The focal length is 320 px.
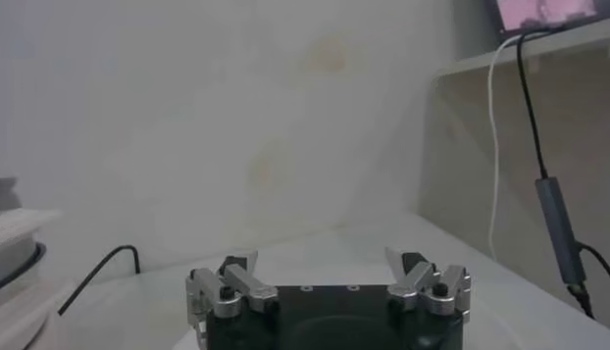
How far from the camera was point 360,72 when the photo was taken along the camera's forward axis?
0.608 meters

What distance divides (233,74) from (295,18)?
14.7 centimetres

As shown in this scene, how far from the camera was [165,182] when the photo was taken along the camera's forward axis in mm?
566

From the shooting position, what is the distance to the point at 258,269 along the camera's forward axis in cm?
51.1

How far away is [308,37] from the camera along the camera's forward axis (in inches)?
22.88

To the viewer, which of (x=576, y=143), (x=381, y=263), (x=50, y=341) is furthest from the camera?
(x=576, y=143)

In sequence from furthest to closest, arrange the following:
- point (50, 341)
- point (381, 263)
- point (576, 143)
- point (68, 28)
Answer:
1. point (576, 143)
2. point (68, 28)
3. point (381, 263)
4. point (50, 341)

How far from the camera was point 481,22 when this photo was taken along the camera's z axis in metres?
0.645

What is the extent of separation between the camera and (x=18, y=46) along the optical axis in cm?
51.9

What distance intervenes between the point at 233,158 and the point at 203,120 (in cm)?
8.4

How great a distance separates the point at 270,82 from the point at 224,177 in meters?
0.188

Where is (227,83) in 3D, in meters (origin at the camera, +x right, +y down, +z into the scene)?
(-0.135, -0.158, 0.564)

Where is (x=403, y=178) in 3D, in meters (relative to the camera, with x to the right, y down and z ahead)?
(0.199, 0.008, 0.651)

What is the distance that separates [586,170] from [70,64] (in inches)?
40.52

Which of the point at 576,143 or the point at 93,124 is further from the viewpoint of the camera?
the point at 576,143

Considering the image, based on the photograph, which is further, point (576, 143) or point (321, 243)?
point (576, 143)

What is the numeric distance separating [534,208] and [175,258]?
2.454 feet

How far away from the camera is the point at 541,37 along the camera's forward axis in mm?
376

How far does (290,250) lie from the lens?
1.830 feet

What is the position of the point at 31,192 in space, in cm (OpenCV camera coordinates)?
(-46.5, 3.0, 54.7)

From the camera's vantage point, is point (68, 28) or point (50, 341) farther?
point (68, 28)

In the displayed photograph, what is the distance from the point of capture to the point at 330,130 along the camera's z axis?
610 millimetres

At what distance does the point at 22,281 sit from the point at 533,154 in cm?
83.2
